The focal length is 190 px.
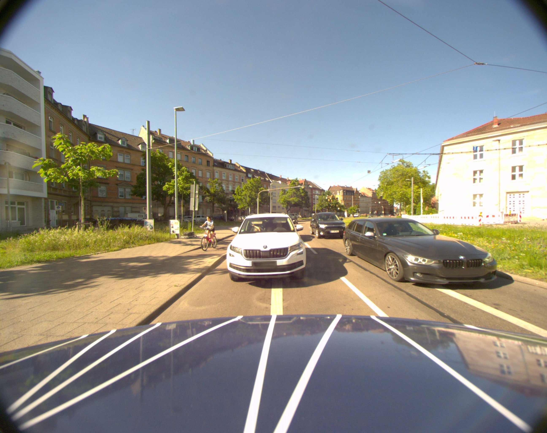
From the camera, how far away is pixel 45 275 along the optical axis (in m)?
5.15

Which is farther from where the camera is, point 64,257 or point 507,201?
point 507,201

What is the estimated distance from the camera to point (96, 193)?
36.2m

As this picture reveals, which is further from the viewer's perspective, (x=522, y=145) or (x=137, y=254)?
(x=522, y=145)

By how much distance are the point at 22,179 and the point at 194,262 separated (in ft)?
104

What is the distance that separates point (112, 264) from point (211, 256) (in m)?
3.23

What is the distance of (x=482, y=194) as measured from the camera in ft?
92.5

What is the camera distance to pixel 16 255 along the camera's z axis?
302 inches

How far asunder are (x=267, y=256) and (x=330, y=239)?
9639 millimetres

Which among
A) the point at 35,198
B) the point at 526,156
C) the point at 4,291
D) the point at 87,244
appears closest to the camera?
the point at 4,291

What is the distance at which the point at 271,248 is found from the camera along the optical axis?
13.8ft

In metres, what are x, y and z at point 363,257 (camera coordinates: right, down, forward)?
(2.66, 1.17, 5.75)

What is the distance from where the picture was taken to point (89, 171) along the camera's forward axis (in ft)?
34.5

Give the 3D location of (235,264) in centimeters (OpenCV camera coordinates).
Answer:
(-81, 94, 399)

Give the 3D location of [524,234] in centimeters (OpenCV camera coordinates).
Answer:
(1162, 73, 894)

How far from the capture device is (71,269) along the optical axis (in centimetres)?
574

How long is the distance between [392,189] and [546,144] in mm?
29583

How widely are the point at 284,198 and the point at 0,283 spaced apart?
52.1 metres

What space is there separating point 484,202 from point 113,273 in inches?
1652

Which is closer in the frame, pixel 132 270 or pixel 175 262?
pixel 132 270

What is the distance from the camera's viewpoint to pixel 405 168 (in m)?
54.1

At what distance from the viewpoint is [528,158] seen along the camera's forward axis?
2537 centimetres

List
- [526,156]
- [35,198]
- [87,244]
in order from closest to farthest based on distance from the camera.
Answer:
[87,244] < [35,198] < [526,156]
